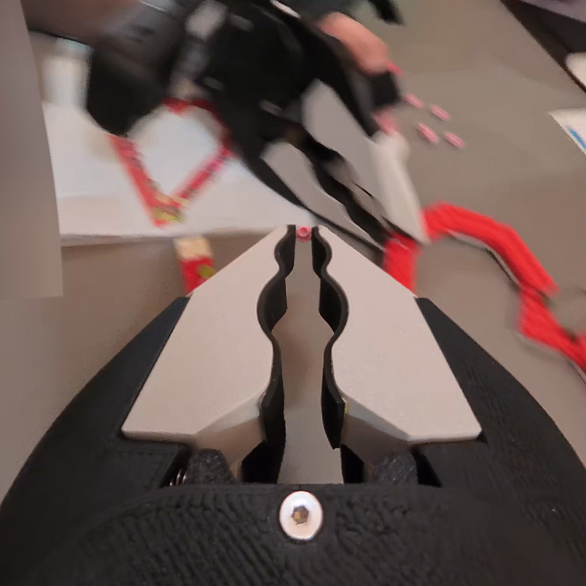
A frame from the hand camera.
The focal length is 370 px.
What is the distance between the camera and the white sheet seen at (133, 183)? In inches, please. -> 9.1 inches
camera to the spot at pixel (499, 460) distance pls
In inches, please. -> 2.4 inches
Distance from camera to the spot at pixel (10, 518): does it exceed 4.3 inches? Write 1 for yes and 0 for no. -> 0
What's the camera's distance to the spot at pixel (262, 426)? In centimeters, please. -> 7.5 centimeters
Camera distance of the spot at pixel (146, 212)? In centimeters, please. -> 22.4 centimeters
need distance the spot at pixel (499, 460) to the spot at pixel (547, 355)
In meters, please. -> 0.185 meters
